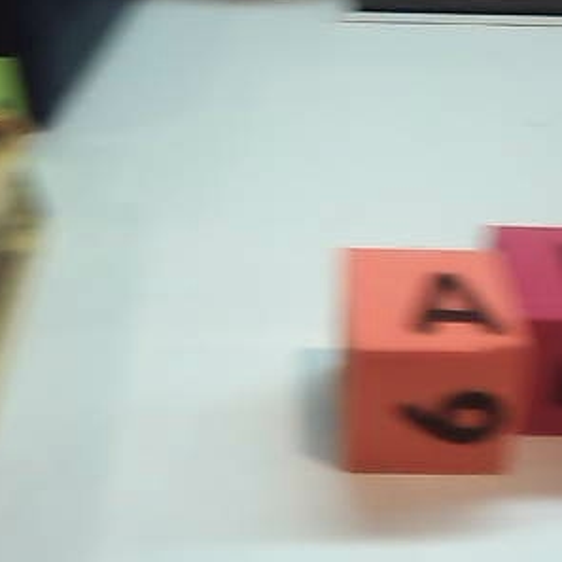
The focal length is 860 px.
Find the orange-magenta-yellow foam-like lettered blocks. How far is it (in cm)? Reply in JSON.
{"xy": [434, 360], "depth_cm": 24.0}
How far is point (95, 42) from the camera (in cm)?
50.7
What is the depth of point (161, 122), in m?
0.456
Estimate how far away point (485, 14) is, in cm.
60.0
